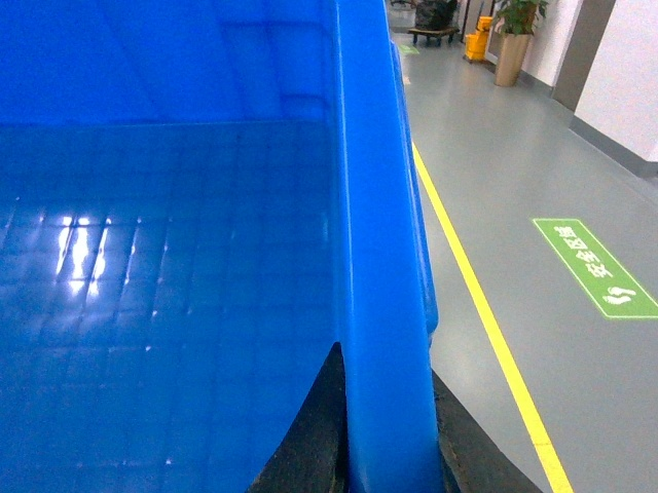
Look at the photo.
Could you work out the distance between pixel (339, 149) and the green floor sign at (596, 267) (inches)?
85.4
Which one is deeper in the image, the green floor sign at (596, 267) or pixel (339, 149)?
green floor sign at (596, 267)
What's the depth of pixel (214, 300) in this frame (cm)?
24.6
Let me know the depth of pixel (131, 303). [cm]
24.7
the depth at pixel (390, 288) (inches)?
3.2
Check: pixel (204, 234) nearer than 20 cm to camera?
no
